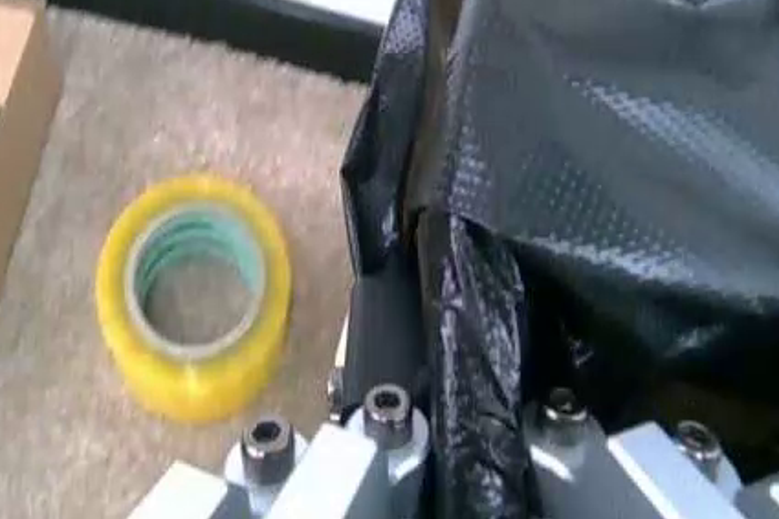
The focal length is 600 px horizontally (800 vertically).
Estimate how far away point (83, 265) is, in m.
0.417
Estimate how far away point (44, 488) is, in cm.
35.9
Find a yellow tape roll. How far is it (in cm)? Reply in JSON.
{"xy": [187, 217], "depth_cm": 40.6}
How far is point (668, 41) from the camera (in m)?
0.111
